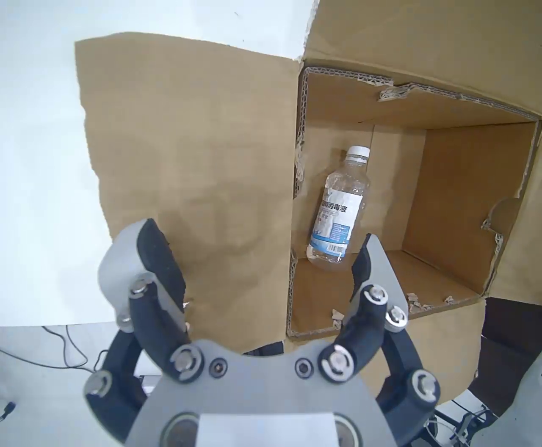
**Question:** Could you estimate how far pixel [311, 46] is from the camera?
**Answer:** The depth is 11.8 cm.

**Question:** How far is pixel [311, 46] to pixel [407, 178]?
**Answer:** The distance is about 32.2 cm.

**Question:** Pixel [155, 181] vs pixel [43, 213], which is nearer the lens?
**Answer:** Pretty sure it's pixel [155, 181].

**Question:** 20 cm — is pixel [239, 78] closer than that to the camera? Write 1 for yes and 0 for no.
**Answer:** 1

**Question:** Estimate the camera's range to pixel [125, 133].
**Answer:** I'd estimate 10.9 cm.

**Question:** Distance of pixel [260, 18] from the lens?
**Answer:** 23.8 cm from the camera.

